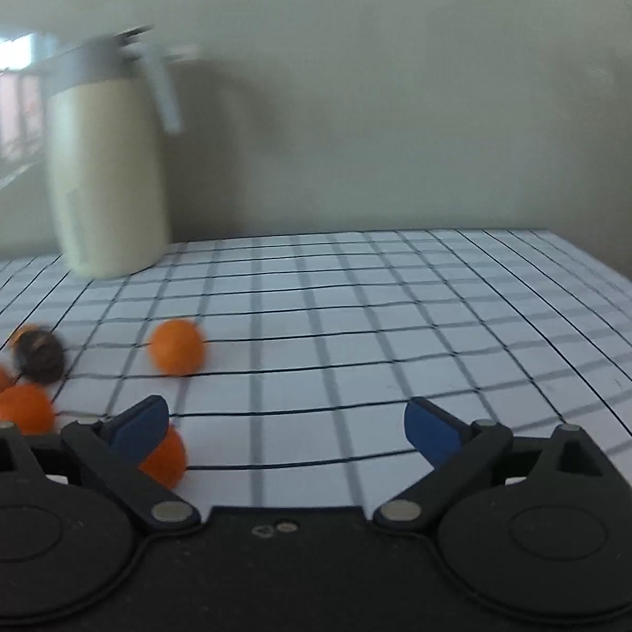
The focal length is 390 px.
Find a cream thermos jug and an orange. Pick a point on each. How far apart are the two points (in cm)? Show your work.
Cream thermos jug: at (104, 136), depth: about 33.1 cm
Orange: at (176, 344), depth: about 23.7 cm
Offset across the image: about 22.5 cm
Depth offset = 33.1 - 23.7 = 9.4 cm
Distance = sqrt(offset across the image^2 + depth offset^2) = sqrt(22.5^2 + 9.4^2) = 24.4 cm
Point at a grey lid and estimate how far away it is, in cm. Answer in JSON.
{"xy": [101, 59], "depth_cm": 29.9}
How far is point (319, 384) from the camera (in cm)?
24.0
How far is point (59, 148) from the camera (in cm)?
33.2
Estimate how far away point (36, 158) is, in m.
0.446
